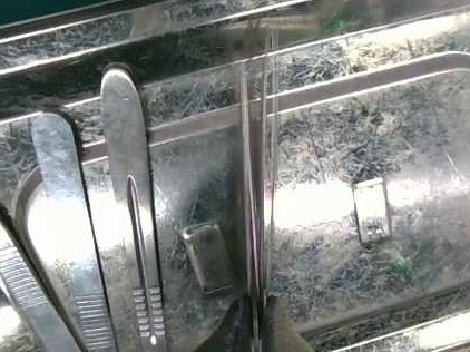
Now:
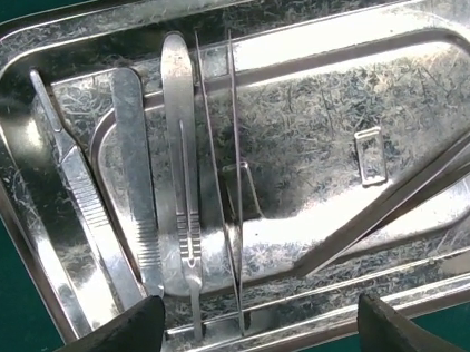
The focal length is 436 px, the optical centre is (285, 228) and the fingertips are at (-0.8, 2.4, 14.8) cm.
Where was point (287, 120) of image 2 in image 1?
[268, 171]
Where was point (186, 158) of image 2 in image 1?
[139, 222]
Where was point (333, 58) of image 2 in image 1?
[326, 93]
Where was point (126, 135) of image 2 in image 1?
[58, 196]
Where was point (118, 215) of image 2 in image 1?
[57, 289]
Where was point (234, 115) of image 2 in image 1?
[199, 167]
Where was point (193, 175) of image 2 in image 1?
[149, 241]
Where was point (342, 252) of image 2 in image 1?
[335, 318]
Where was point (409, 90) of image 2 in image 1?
[421, 130]
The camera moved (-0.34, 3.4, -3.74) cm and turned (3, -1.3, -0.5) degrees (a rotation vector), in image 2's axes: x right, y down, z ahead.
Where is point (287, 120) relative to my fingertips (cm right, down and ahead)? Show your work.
In image 1: (268, 171)
Lens distortion: small
Without the rotation = (268, 171) rotated by (-3, 1.3, 0.5) degrees = (278, 194)
Shift in y = 194 - 120 = 74 px
Pixels from centre = 194 - 228 = -34 px
Depth = (focal length * move down - pixels from centre * move ahead) / shift = (436 * 3.4 - (-34) * (-3.74)) / 74 = (1482.4 - 127.16) / 74 = 1355.24 / 74 = 18.3 cm
Right of the camera = (x - centre x) * depth / focal length = (287 - 285) * 18.3 / 436 = 0.1 cm
Down from the camera = (y - centre y) * depth / focal length = (120 - 228) * 18.3 / 436 = -4.5 cm
From the fingertips = (right, down, depth) - fingertips = (0.1, -4.5, 18.3) - (-0.8, 2.4, 14.8) = (0.9, -6.9, 3.5) cm
Between the fingers? no
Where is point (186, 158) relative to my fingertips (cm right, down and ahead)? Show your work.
In image 1: (139, 222)
Lens distortion: small
Without the rotation = (139, 222) rotated by (-3, 1.3, 0.5) degrees = (150, 244)
Shift in y = 244 - 158 = 86 px
Pixels from centre = 244 - 228 = 16 px
Depth = (focal length * move down - pixels from centre * move ahead) / shift = (436 * 3.4 - 16 * (-3.74)) / 86 = (1482.4 - (-59.84)) / 86 = 1542.24 / 86 = 17.9 cm
Right of the camera = (x - centre x) * depth / focal length = (186 - 285) * 17.9 / 436 = -4.1 cm
Down from the camera = (y - centre y) * depth / focal length = (158 - 228) * 17.9 / 436 = -2.9 cm
From the fingertips = (right, down, depth) - fingertips = (-4.1, -2.9, 17.9) - (-0.8, 2.4, 14.8) = (-3.3, -5.3, 3.1) cm
Between the fingers? no
